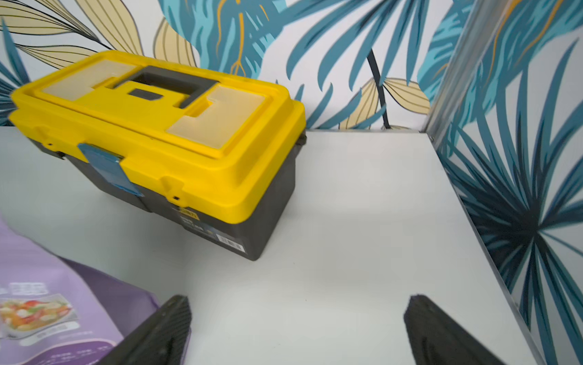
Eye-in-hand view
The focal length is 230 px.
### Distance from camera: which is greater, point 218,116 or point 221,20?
Point 221,20.

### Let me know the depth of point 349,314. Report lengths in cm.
29.3 cm.

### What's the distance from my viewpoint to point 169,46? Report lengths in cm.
43.6 cm.

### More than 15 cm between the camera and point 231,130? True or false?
True.

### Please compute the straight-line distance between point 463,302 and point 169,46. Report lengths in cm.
60.9 cm.

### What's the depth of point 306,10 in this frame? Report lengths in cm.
38.5 cm.

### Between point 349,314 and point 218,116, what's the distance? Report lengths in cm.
27.2 cm.

